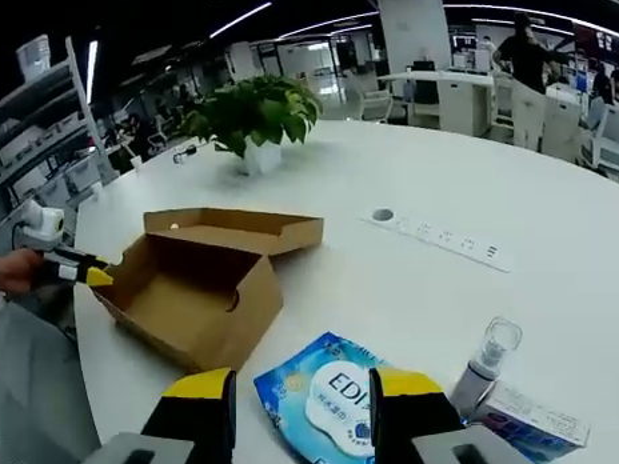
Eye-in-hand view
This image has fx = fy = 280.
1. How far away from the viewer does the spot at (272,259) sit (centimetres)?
46.9 centimetres
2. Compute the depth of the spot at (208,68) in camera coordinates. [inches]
200.4 inches
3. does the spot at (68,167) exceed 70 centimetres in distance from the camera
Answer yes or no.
yes
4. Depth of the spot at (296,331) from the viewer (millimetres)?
336 millimetres
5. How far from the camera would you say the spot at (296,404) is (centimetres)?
21.4 centimetres
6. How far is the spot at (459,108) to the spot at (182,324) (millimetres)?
3090 millimetres
